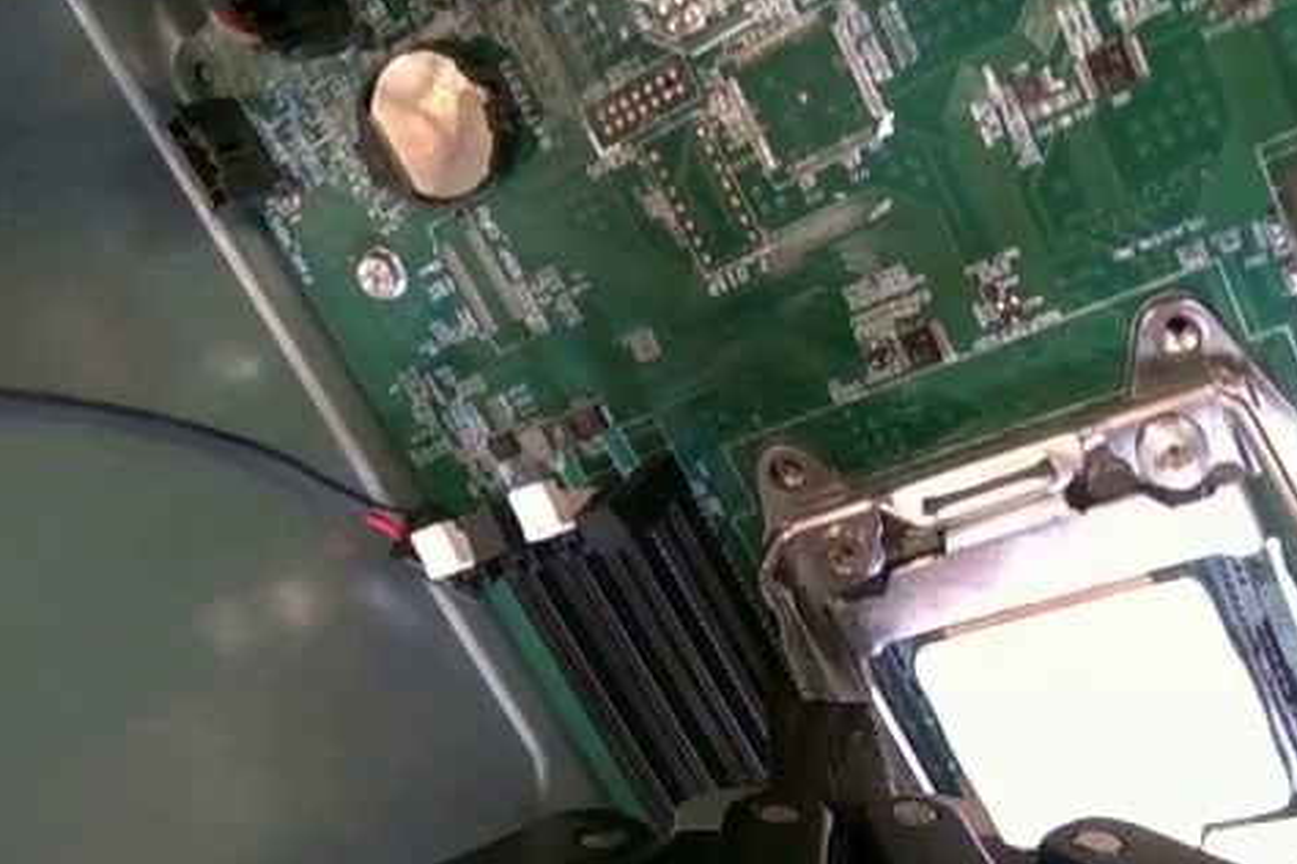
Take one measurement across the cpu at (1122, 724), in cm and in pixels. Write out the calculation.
Actual size ≈ 4.2 cm
Opposite edges: (964, 768), (1255, 689)
Size in the image = √((1255 - 964)² + (768 - 689)²) = 302 px
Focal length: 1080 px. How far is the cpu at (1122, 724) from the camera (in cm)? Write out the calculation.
Distance = focal length × actual size / size in the image = 1080 × 4.2 / 302 = 15.0 cm
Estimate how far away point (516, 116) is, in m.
0.150
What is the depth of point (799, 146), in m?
0.140
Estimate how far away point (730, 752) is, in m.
0.180
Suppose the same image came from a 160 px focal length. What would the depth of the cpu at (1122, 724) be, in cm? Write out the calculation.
Distance = focal length × actual size / size in the image = 160 × 4.2 / 302 = 2.2 cm
